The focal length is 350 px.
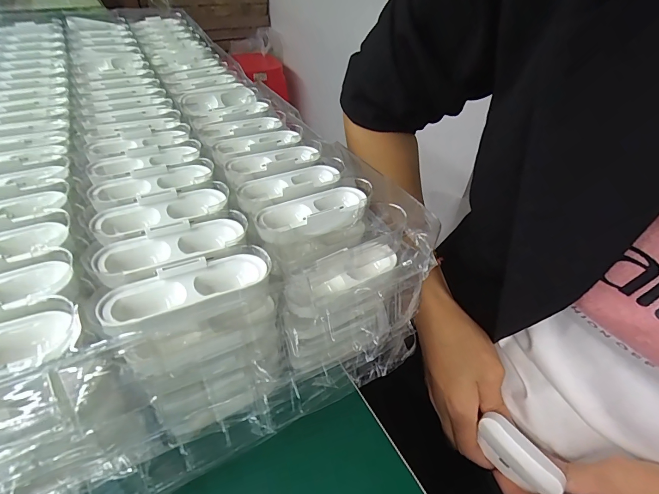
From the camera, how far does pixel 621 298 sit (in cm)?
18.9

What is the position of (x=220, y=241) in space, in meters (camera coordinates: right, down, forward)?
(-0.056, -0.003, 0.180)

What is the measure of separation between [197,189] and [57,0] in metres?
1.332

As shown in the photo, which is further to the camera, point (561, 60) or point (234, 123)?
point (234, 123)

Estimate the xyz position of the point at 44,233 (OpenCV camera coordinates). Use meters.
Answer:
(-0.140, -0.007, 0.172)

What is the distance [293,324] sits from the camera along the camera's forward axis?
17.6 cm

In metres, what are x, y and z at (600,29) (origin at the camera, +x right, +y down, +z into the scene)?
(0.107, -0.086, 0.138)

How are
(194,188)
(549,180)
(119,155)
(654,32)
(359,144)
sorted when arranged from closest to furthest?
1. (654,32)
2. (549,180)
3. (194,188)
4. (119,155)
5. (359,144)

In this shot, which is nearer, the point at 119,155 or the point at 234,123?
the point at 119,155

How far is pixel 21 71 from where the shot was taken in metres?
0.356

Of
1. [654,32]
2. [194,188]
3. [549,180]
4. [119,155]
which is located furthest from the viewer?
[119,155]

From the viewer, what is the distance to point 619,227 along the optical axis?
0.540 feet

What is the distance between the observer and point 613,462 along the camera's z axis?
0.780ft

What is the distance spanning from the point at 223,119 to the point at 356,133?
12.9cm

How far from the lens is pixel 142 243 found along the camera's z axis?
6.62 inches

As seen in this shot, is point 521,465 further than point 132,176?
Yes

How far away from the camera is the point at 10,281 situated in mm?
149

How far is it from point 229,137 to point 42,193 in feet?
0.397

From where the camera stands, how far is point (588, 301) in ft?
0.660

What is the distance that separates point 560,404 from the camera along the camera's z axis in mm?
271

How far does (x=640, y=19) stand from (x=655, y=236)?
9.3cm

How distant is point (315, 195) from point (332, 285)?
0.182 feet

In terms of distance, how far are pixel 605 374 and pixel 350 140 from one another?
282 mm
